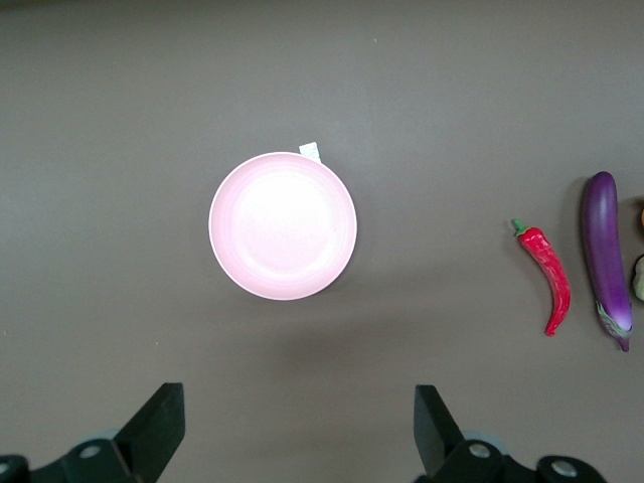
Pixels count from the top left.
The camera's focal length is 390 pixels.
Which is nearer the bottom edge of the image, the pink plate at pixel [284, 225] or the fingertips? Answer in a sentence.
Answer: The fingertips are closer to the bottom edge than the pink plate at pixel [284, 225].
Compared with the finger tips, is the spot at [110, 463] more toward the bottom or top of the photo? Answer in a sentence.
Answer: The spot at [110, 463] is closer to the bottom edge than the finger tips.
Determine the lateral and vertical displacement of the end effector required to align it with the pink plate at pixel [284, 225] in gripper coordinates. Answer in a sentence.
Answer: In the tool frame, pointing the fingers straight at the pink plate at pixel [284, 225] calls for a shift of 4.7 centimetres left and 5.7 centimetres up.
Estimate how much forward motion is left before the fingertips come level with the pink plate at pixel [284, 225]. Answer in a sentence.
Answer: The remaining forward travel before the fingers are even with the pink plate at pixel [284, 225] is 38.1 centimetres.
